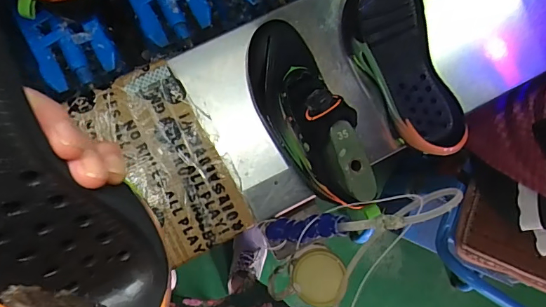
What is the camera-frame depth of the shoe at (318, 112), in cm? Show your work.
Edge pixels: (254, 31), (367, 201)
Physical span parallel to the image plane ~ 23.4 cm
Span in pixels = sqrt((367 - 254)**2 + (201 - 31)**2) = 204 px
Focal length ~ 410 px
Distance = focal length * physical span / span in pixels = 410 * 23.4 / 204 = 47.0 cm
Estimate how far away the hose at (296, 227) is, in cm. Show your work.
Edge pixels: (264, 229), (344, 221)
Physical span parallel to the image plane ~ 8.7 cm
Span in pixels = sqrt((344 - 264)**2 + (229 - 221)**2) = 80 px
Distance = focal length * physical span / span in pixels = 410 * 8.7 / 80 = 44.6 cm
